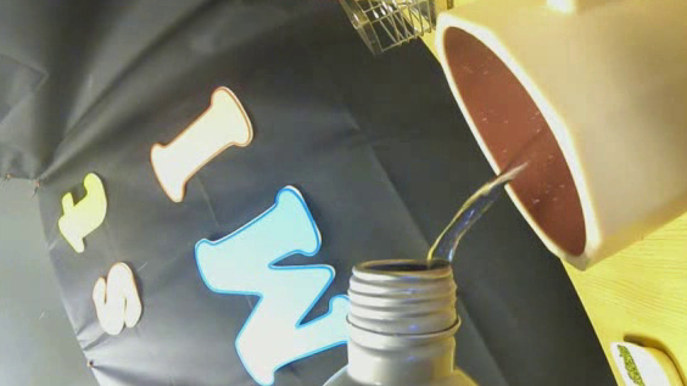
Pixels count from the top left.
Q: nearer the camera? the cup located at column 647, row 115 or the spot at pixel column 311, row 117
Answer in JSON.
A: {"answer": "cup located at column 647, row 115"}
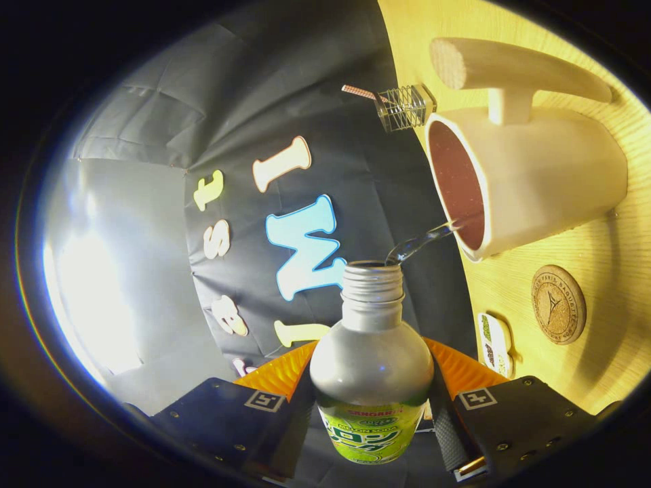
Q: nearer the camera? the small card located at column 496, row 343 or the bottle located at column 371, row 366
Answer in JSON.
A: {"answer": "bottle"}
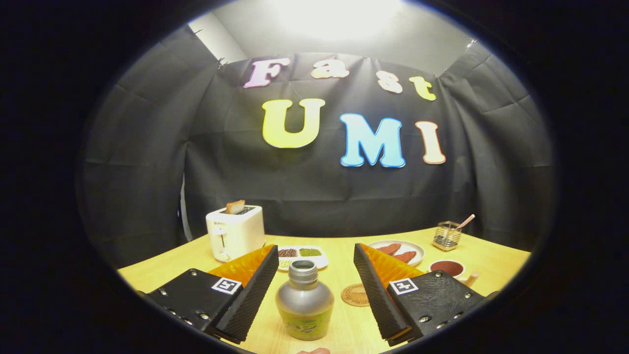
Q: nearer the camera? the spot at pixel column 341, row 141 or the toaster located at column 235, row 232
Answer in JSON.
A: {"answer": "toaster located at column 235, row 232"}
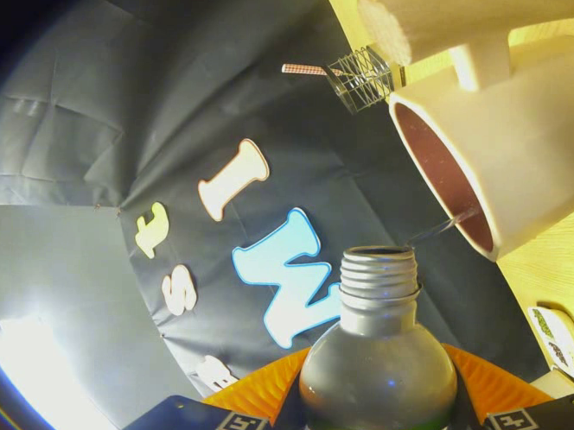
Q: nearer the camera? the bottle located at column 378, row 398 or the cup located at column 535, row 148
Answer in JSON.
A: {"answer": "cup"}
